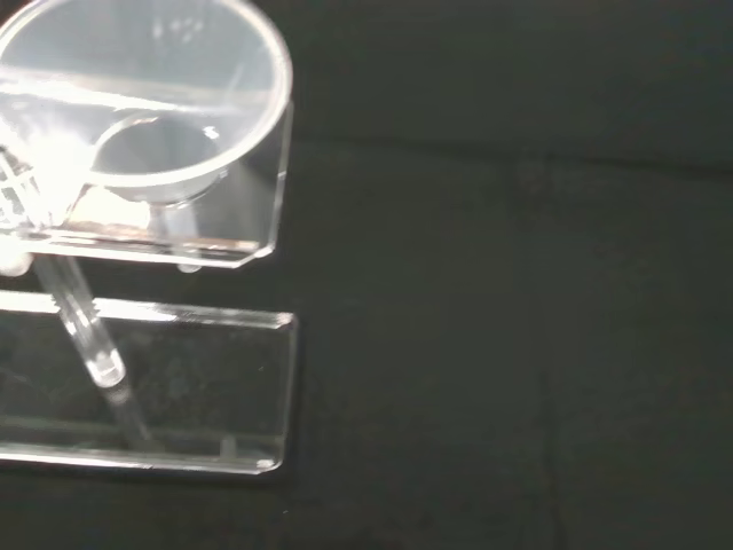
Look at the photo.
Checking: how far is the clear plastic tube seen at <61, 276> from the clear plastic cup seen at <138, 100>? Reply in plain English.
I get 4.0 inches.
